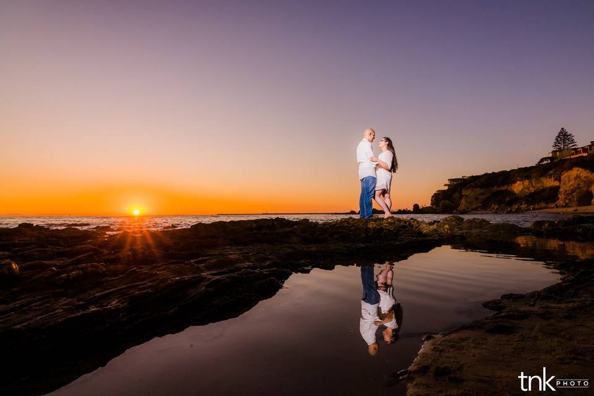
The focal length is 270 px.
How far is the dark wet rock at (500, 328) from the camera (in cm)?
203.3
